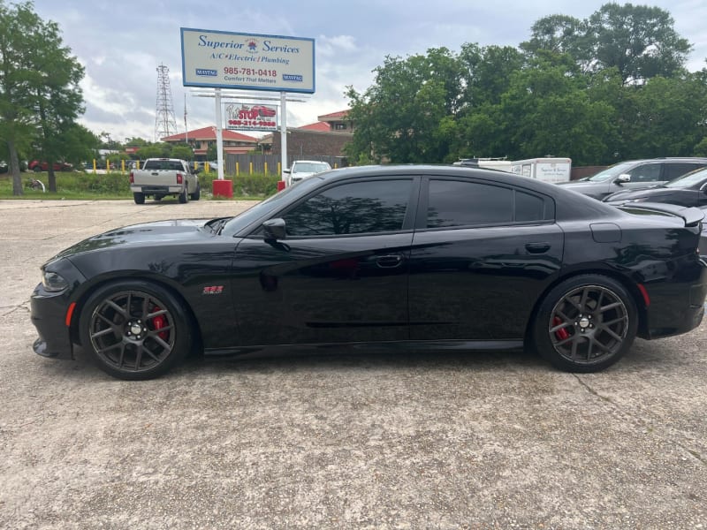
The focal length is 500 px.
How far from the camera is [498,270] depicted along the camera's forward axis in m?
3.39

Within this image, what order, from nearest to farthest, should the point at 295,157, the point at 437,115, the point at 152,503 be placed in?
the point at 152,503 → the point at 437,115 → the point at 295,157

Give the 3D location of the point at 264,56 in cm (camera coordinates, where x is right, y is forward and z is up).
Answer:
(-428, 2395, 1007)

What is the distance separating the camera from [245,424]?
9.23 ft

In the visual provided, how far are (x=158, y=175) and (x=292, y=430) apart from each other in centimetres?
1777

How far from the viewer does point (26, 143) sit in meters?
23.5

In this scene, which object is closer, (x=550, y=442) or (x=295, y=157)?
(x=550, y=442)

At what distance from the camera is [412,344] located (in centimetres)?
347

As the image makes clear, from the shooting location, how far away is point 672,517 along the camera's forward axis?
2068mm

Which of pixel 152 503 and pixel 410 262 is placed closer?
pixel 152 503

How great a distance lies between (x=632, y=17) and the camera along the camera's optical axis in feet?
180

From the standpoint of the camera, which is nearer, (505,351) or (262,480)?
(262,480)

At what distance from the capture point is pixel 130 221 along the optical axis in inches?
516

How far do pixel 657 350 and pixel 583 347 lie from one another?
98 centimetres

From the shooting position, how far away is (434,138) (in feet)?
107

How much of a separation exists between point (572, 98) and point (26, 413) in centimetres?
3072

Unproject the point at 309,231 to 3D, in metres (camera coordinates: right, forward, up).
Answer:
(-0.30, 3.41, 0.23)

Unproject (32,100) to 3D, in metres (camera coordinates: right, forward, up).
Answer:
(-15.48, 23.95, 7.94)

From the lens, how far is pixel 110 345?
3.33 meters

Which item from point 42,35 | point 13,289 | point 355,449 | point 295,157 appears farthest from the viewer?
point 295,157

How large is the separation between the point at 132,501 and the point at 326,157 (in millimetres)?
41234

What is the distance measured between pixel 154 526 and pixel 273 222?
187 centimetres

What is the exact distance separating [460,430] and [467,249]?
121 centimetres
